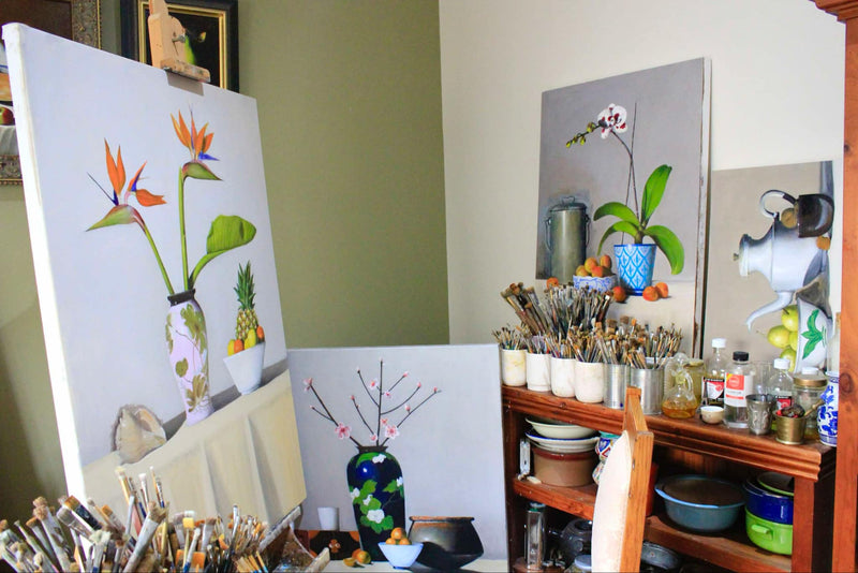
[request] Tell me the actual length of the glass bottle at x=737, y=390.
a: 0.3 metres b: 0.2 metres
[reply] b
[request] Using depth, how far is the dark blue bowl at x=700, y=502 from the glass bottle at x=737, y=390?
a: 0.3 metres b: 0.2 metres
[reply] a
[request] Need to know how long the dark blue bowl at x=700, y=502 is before moving on.
a: 0.3 metres b: 0.1 metres c: 0.2 metres d: 0.6 metres
[reply] c
[request] Is the glass bottle at x=737, y=390's width under 0.04 metres?
a: Yes b: No
[reply] b
